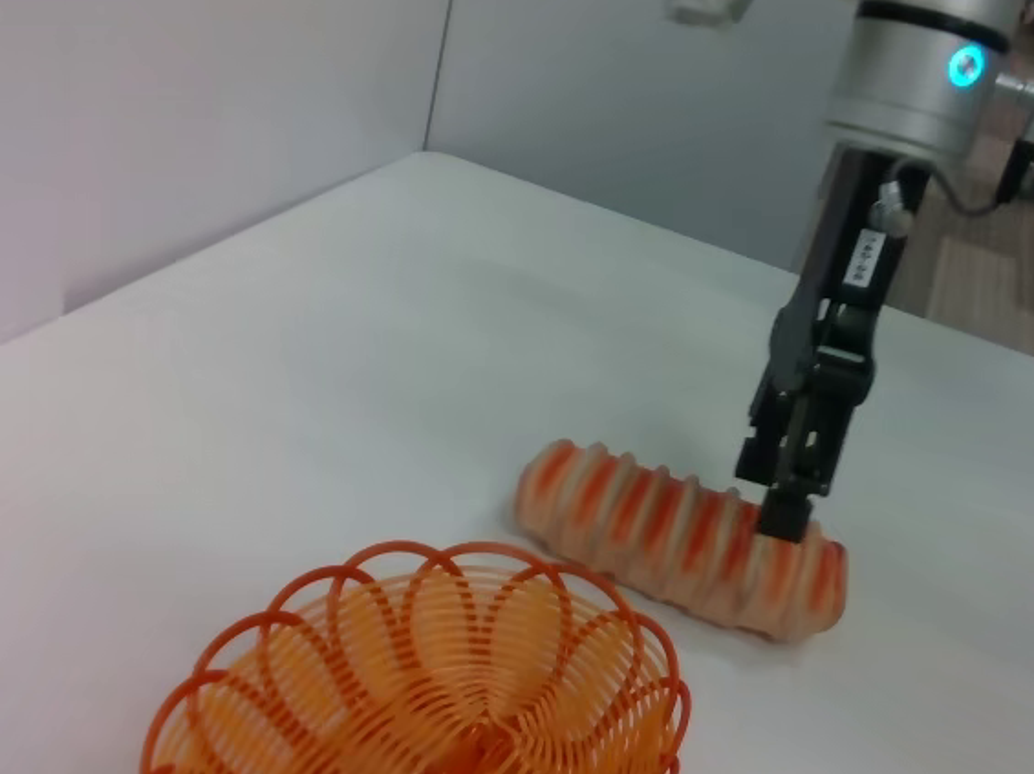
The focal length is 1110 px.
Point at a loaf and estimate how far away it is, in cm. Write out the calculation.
Pixel: (683, 537)
Edge pixels: (518, 483), (844, 602)
Apparent span = sqrt((844 - 518)^2 + (602 - 483)^2) = 347 px
Physical span ≈ 14.0 cm
Depth = focal length * physical span / apparent span = 1110 * 14.0 / 347 = 44.8 cm
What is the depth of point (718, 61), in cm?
86.5
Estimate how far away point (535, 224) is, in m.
0.79
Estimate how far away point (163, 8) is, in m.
0.53
